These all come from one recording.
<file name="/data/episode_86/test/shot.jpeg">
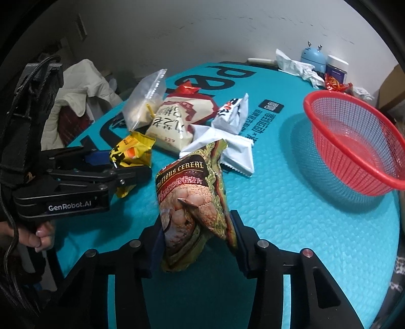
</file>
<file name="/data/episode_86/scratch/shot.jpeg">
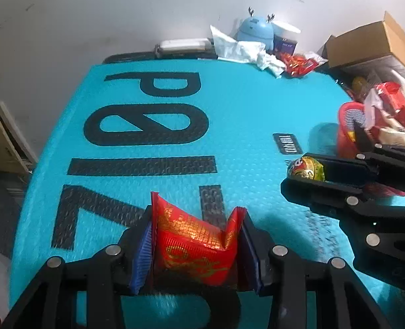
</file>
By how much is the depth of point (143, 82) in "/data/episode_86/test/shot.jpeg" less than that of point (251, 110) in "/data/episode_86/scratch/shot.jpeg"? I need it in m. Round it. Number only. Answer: 0.12
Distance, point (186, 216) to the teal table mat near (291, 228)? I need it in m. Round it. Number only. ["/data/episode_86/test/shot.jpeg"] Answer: 0.09
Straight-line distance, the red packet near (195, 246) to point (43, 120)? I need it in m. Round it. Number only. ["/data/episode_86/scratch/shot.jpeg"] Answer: 0.72
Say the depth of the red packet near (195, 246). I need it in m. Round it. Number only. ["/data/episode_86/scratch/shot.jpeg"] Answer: 0.09
